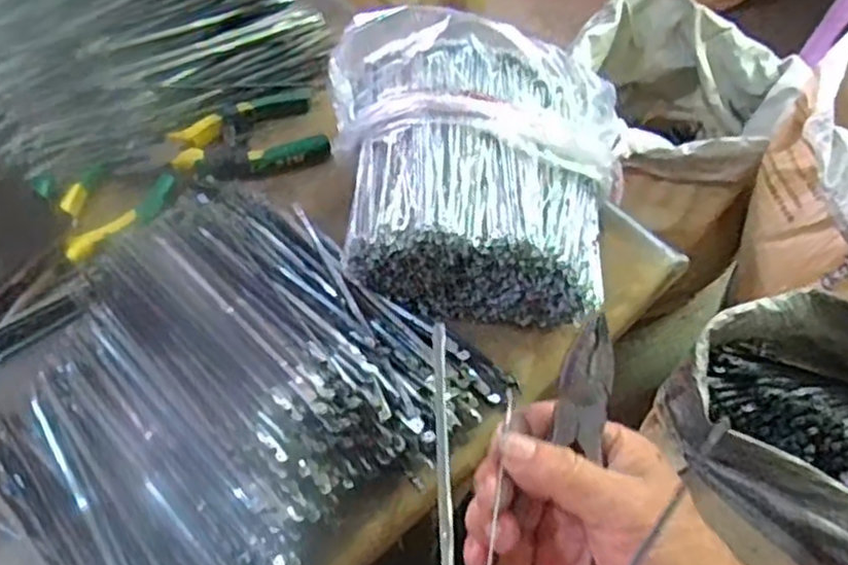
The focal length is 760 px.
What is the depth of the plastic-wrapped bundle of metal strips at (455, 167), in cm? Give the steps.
Opposite edges: (469, 12), (469, 322)
True size ≈ 21.6 cm
Size in the image = 322 - 12 = 310 px
Depth = focal length · true size / size in the image = 760 · 21.6 / 310 = 53.0 cm
